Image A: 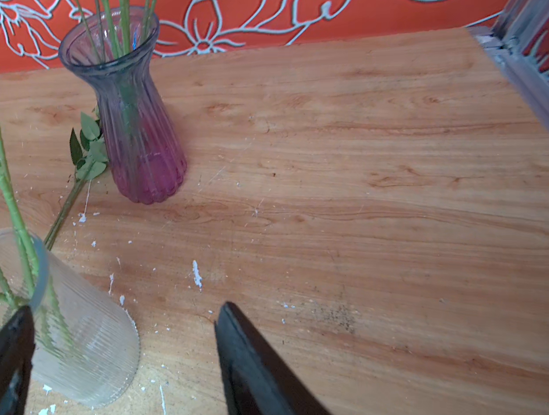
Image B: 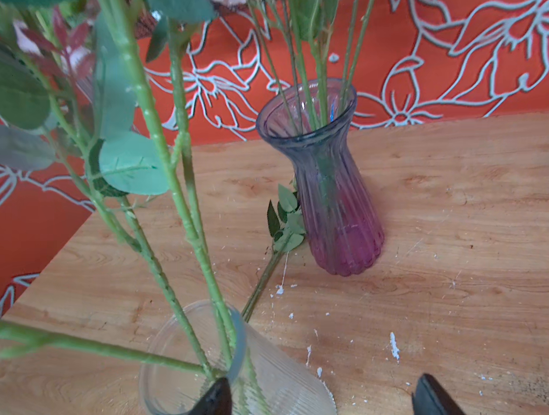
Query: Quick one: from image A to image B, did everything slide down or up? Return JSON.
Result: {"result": "down"}
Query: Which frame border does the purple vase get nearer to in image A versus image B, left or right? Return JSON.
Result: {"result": "left"}
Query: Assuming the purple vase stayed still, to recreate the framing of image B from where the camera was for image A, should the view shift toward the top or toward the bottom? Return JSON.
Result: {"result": "toward the top"}
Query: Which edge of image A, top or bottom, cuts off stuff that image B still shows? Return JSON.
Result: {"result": "top"}
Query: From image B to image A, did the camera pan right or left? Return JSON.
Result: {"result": "right"}
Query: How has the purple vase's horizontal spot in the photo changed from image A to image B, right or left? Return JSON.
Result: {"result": "right"}
